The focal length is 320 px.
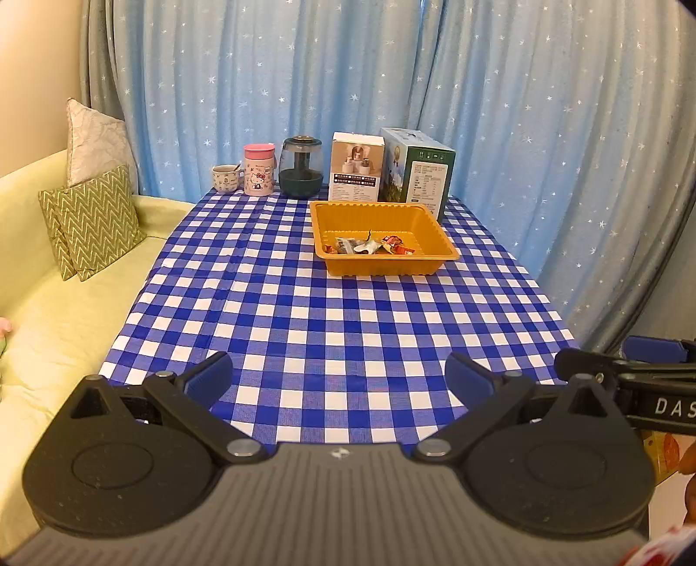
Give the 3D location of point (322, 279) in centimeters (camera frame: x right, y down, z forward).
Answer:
(-3.2, 0.7, 59.7)

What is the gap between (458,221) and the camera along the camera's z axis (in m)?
0.860

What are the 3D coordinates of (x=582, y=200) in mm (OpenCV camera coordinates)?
(905, -281, 935)

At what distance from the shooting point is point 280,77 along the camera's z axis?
0.958 m

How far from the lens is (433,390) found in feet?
1.352

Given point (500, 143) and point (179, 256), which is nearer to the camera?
point (179, 256)

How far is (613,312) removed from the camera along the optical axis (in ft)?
3.487

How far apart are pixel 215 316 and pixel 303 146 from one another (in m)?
0.535

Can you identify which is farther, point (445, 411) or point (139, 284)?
point (139, 284)

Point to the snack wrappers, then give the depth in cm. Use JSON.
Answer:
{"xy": [372, 246], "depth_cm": 64.5}

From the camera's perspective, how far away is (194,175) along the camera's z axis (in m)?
1.282

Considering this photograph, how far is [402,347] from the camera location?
476 millimetres

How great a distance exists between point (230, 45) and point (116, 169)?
688 mm

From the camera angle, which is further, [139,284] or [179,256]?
[139,284]

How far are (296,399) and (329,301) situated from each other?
0.663ft

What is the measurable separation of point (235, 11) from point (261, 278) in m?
1.011

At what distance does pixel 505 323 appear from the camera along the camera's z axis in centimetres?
53.2

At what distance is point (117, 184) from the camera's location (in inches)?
42.26

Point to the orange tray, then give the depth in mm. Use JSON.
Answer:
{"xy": [383, 266], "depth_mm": 600}
